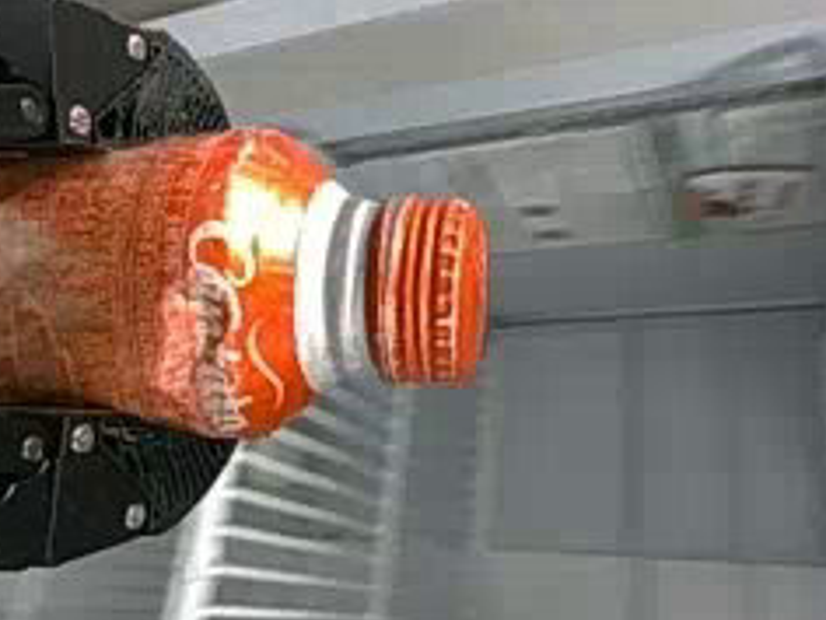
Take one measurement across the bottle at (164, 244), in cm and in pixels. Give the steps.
Physical size ≈ 5.2 cm
Edge pixels: (164, 141), (164, 422)
Size in the image = 422 - 141 = 281 px
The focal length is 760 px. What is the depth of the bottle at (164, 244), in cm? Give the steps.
Depth = focal length × physical size / size in the image = 760 × 5.2 / 281 = 14.1 cm
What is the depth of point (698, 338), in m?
0.64
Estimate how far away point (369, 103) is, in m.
0.41
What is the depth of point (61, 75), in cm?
13.1
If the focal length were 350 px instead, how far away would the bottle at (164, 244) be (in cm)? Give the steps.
Depth = focal length × physical size / size in the image = 350 × 5.2 / 281 = 6.5 cm
